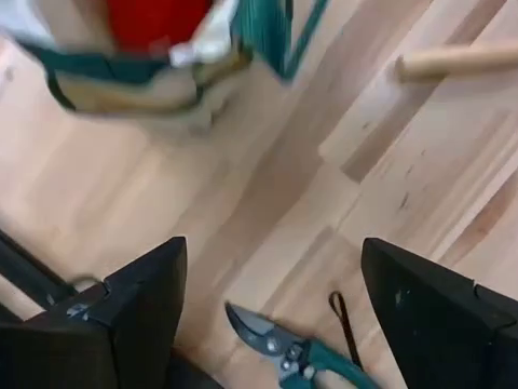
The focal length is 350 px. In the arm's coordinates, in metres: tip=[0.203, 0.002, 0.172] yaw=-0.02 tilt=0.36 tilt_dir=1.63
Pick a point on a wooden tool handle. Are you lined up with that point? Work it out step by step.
Wooden tool handle: at (449, 59)
Spot straight below the gripper: (261, 223)
Error right in the picture ≈ 0.136 m
Error up in the picture ≈ 0.120 m
Picture right, in the arm's axes = (cos(yaw), sin(yaw)) = (cos(-0.02), sin(-0.02)) = (1.000, -0.020)
Picture up, in the arm's axes = (-sin(yaw), cos(yaw)) = (0.020, 1.000)
Move = error right × picture right + error up × picture up = 0.136 × (1.000, -0.020) + 0.120 × (0.020, 1.000) = (0.138, 0.117) m
New position = tip + move = (0.203, 0.002) + (0.138, 0.117) = (0.341, 0.119) m
Distance to move = √(0.138² + 0.117²) = 0.181 m
Lined up (within 0.02 m)? 0.181 ≥ 0.02, so no
